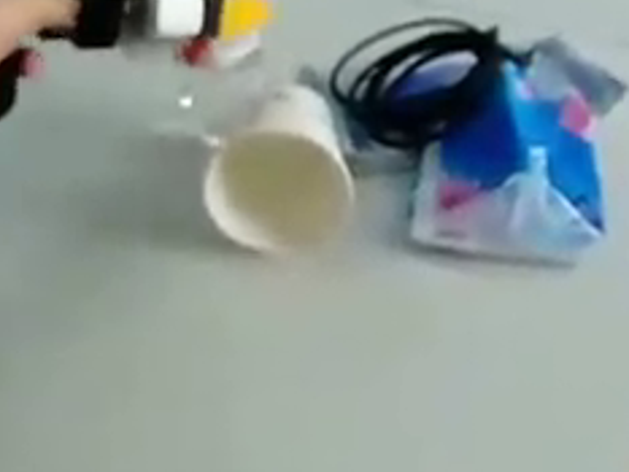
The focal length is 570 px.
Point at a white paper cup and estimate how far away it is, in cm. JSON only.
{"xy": [282, 190], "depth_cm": 28.3}
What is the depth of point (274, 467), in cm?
20.9
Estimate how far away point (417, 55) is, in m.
0.37
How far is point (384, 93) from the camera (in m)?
0.37
